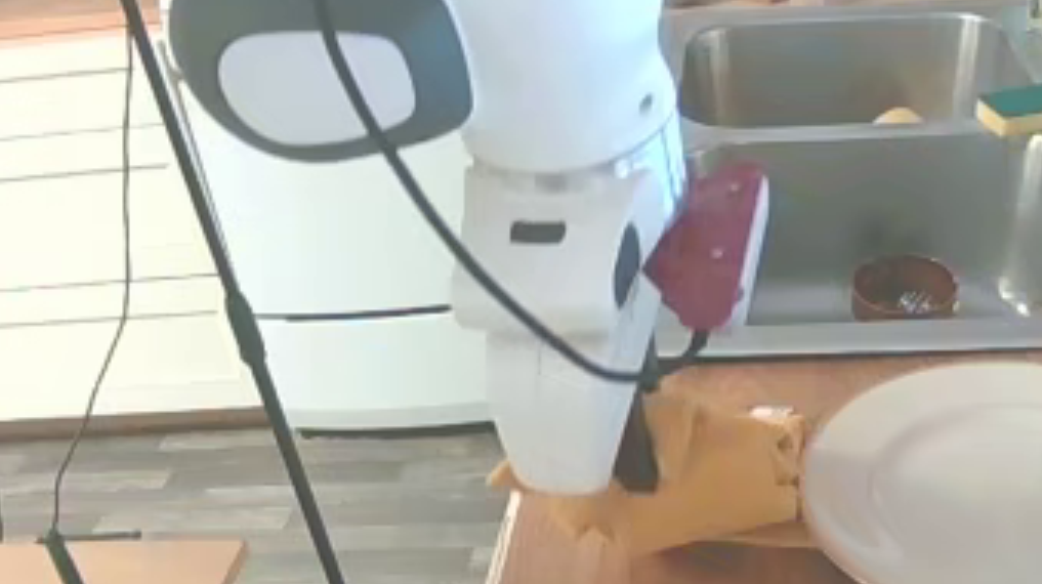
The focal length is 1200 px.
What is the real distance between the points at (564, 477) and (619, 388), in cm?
4.8
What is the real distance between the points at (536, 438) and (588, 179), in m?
0.102
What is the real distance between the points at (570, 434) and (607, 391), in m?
0.032
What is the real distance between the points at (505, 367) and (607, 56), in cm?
12.1
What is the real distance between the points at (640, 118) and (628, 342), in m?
0.108
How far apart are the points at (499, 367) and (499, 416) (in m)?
0.022
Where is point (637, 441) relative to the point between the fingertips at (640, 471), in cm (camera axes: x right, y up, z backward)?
-0.2, 1.9, 4.0
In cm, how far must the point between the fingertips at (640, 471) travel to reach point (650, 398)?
5.4
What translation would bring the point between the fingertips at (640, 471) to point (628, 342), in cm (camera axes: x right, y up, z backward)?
-0.6, 6.7, 10.9
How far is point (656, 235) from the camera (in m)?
0.473
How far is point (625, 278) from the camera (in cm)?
45.1
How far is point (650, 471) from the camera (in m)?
0.607
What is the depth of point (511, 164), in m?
0.452
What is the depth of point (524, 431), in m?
0.469
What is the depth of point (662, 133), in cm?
45.9
